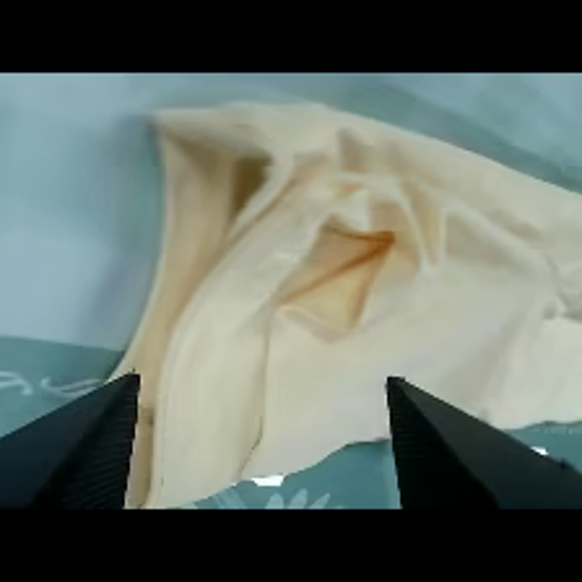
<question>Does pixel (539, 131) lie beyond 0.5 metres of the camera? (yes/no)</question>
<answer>no</answer>
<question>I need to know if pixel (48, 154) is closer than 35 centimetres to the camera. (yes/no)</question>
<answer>yes</answer>
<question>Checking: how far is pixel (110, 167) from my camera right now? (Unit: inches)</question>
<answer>8.5 inches</answer>
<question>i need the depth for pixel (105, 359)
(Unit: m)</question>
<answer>0.248 metres</answer>
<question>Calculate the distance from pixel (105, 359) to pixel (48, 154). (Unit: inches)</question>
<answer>3.3 inches</answer>
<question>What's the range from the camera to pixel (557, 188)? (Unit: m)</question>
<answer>0.361 metres</answer>
